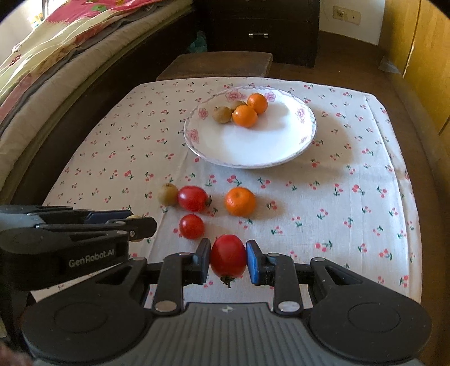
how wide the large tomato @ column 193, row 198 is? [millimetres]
39 mm
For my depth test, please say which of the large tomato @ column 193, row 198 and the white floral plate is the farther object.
The white floral plate
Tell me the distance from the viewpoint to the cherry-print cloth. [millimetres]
227 mm
